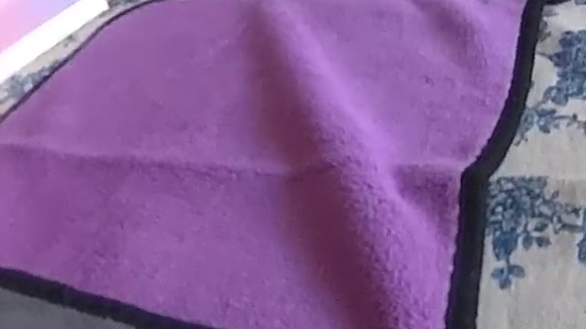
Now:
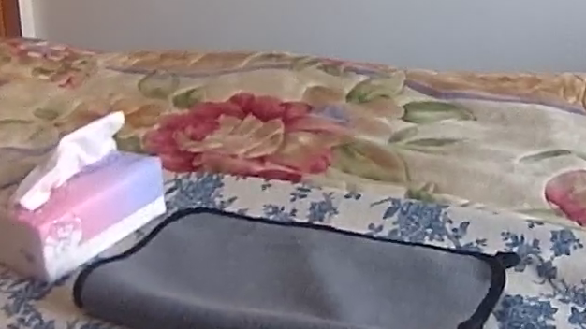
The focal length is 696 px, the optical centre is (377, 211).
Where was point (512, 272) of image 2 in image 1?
[571, 5]
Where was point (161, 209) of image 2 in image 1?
[101, 7]
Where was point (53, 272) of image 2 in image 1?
out of view
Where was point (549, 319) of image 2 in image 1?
out of view
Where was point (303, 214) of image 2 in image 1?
out of view
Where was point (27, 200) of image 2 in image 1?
out of view
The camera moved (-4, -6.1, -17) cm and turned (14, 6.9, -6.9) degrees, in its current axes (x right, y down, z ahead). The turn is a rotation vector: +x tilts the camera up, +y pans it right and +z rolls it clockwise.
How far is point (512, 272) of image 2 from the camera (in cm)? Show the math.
In image 1: (571, 5)
Lens distortion: too large to triangulate
Depth by eye: about 56.2 cm
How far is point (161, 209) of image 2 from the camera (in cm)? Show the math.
In image 1: (101, 7)
Lens distortion: too large to triangulate
Depth by eye: about 62.7 cm
